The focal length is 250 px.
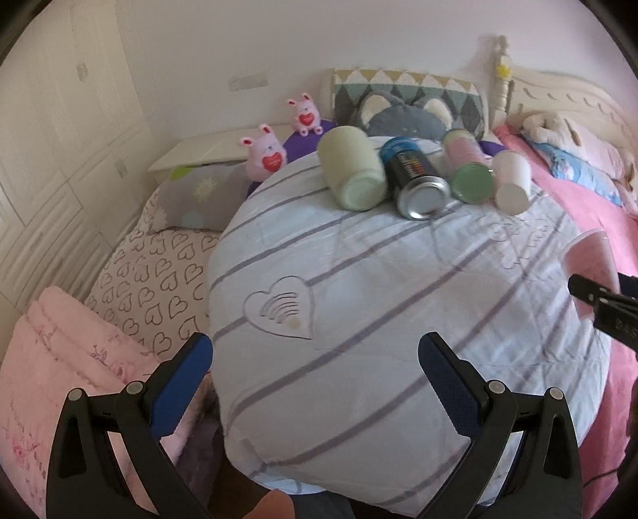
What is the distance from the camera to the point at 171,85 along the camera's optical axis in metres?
1.12

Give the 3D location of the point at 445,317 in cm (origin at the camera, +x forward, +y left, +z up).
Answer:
(19.2, -11.1, -5.0)

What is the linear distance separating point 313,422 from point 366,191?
0.779 ft

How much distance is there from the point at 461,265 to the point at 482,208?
12.3 cm

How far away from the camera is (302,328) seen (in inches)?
7.89

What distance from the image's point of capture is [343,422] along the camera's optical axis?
5.80 inches

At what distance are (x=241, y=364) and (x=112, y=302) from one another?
102.5cm

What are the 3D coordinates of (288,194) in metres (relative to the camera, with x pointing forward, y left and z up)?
(0.330, 0.041, 0.089)

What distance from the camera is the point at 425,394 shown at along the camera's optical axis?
0.15m

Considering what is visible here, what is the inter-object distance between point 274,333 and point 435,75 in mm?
1227

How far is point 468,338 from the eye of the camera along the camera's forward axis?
0.18 metres

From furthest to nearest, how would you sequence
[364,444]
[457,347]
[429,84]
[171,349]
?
[429,84] > [171,349] > [457,347] > [364,444]

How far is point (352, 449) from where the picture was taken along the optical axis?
13.4 centimetres

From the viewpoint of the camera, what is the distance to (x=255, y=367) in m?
0.18

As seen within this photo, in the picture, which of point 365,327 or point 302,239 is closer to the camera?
point 365,327

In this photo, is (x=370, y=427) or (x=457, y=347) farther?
(x=457, y=347)

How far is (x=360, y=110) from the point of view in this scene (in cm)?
86.4

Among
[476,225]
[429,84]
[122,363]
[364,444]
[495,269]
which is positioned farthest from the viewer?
[429,84]

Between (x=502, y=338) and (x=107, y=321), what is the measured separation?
1192mm

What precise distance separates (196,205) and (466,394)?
111.1 centimetres

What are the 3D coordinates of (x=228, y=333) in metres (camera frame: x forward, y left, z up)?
(0.205, 0.080, -0.066)

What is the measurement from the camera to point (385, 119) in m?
0.81

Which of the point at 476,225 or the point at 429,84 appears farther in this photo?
the point at 429,84
